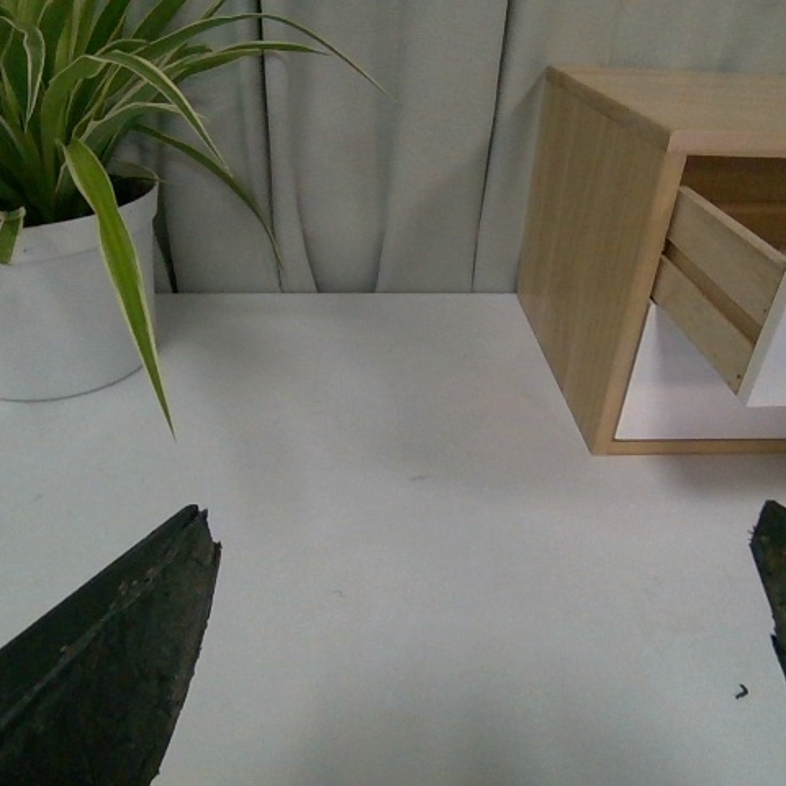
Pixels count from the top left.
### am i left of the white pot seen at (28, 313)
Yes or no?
No.

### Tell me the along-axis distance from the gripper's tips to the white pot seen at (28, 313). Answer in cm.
31.0

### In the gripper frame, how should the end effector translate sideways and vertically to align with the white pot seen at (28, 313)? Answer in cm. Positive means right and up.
-25.6, -9.2

